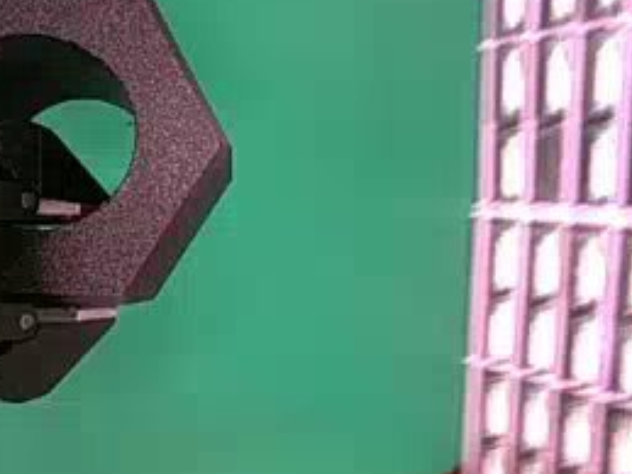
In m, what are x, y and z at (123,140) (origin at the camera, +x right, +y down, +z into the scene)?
(-0.106, -0.053, 0.295)

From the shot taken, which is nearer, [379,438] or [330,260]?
[330,260]

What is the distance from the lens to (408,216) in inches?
18.81

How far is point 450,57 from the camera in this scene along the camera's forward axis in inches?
19.70

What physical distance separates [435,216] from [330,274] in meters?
0.15

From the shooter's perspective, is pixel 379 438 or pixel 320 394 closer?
pixel 320 394

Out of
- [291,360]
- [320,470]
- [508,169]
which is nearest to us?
[291,360]

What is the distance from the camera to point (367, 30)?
0.42 meters

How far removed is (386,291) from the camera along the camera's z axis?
1.523 ft

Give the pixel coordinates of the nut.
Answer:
[174, 147]

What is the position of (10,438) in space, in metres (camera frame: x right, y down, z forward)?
(-0.155, 0.102, 0.264)

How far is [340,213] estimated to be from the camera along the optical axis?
417 millimetres

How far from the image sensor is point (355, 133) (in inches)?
16.55

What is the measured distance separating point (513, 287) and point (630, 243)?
0.12m

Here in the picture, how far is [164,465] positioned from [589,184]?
0.42m

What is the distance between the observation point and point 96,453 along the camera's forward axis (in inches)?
11.62

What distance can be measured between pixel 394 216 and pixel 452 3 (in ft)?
0.69

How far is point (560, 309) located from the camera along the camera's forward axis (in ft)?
1.61
